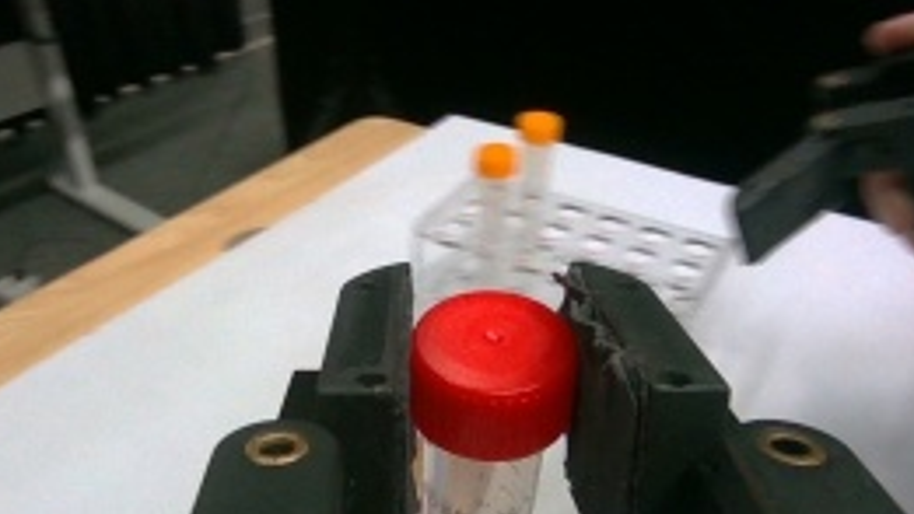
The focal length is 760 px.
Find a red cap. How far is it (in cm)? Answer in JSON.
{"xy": [492, 344], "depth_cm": 9.0}
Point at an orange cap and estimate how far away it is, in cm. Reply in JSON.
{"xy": [537, 120], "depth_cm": 40.8}
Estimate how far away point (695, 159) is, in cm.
105.4
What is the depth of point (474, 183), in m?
0.451
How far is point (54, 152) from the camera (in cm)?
208.4
